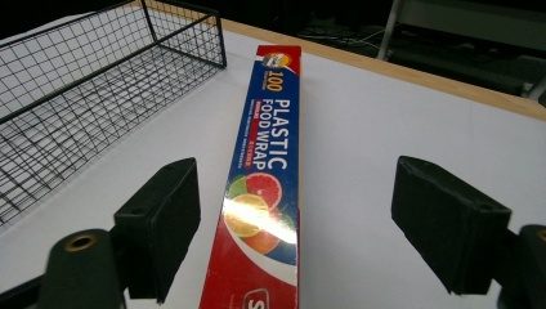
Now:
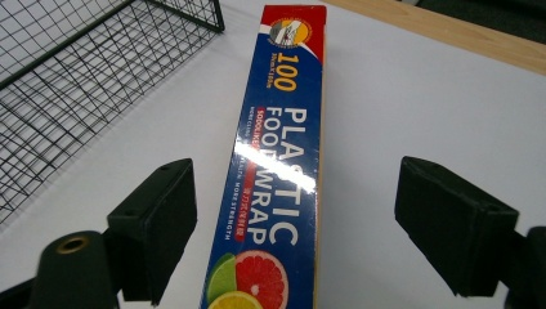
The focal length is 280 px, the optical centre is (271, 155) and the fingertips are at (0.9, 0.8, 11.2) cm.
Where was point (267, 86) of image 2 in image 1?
[262, 88]
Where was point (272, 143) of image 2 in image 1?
[267, 118]
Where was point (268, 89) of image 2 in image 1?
[263, 90]
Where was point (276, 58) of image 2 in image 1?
[267, 73]
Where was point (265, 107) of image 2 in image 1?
[262, 99]
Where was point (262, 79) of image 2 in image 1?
[258, 85]
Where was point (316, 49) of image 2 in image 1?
[295, 69]
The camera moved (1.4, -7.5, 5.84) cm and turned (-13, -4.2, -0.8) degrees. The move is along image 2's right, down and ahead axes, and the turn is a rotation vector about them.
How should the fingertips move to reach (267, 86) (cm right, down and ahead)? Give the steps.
Same point in image 1: (262, 88)
Lens distortion: small
Without the rotation = (262, 88) rotated by (13, 4.2, 0.8) degrees = (284, 16)
Disparity in y = 16 - 86 = -70 px
Pixels from centre = 16 - 155 = -139 px
Depth = (focal length * move down - pixels from centre * move ahead) / disparity = (280 * (-7.5) - (-139) * 5.84) / (-70) = (-2100 - (-811.76)) / (-70) = -1288.24 / (-70) = 18.4 cm
Right of the camera = (x - centre x) * depth / focal length = (267 - 271) * 18.4 / 280 = -0.3 cm
Down from the camera = (y - centre y) * depth / focal length = (86 - 155) * 18.4 / 280 = -4.5 cm
Offset = (right, down, depth) - fingertips = (-0.3, -4.5, 18.4) - (0.9, 0.8, 11.2) = (-1.2, -5.3, 7.2) cm
Between the fingers? no
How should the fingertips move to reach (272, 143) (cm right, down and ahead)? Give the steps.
Same point in image 1: (267, 118)
Lens distortion: small
Without the rotation = (267, 118) rotated by (13, 4.2, 0.8) degrees = (289, 50)
Disparity in y = 50 - 143 = -93 px
Pixels from centre = 50 - 155 = -105 px
Depth = (focal length * move down - pixels from centre * move ahead) / disparity = (280 * (-7.5) - (-105) * 5.84) / (-93) = (-2100 - (-613.2)) / (-93) = -1486.8 / (-93) = 16.0 cm
Right of the camera = (x - centre x) * depth / focal length = (272 - 271) * 16.0 / 280 = 0.1 cm
Down from the camera = (y - centre y) * depth / focal length = (143 - 155) * 16.0 / 280 = -0.7 cm
Offset = (right, down, depth) - fingertips = (0.1, -0.7, 16.0) - (0.9, 0.8, 11.2) = (-0.8, -1.5, 4.8) cm
Between the fingers? no
